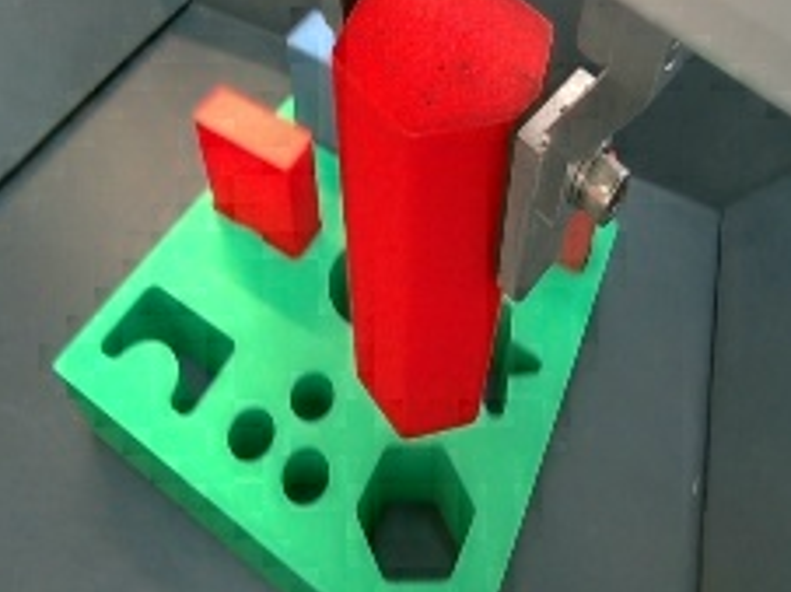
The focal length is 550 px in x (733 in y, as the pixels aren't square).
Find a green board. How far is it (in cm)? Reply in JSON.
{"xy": [194, 341], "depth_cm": 31.3}
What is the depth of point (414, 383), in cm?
17.4
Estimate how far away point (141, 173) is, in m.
0.41
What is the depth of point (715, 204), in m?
0.42
